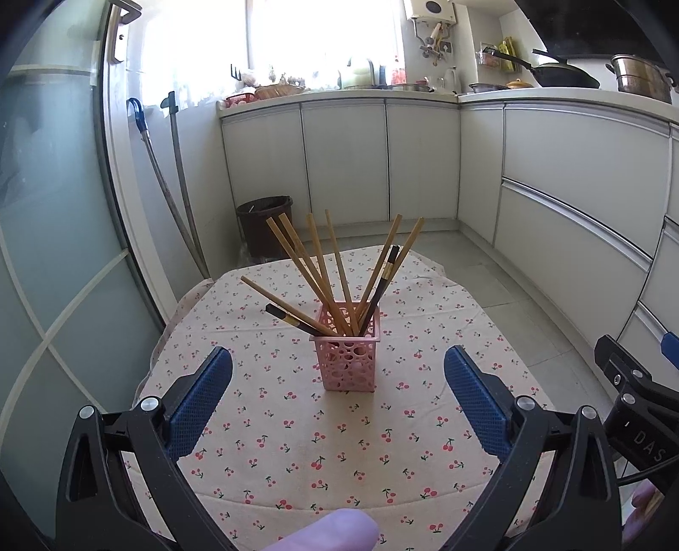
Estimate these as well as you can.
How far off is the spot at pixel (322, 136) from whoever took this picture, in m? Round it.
1.10
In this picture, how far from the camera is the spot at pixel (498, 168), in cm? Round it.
87
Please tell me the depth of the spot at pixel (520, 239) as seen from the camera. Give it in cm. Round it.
82
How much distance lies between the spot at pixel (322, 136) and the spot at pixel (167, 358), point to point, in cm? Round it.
110
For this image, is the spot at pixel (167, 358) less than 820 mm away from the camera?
Yes.
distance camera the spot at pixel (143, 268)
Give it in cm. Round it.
40
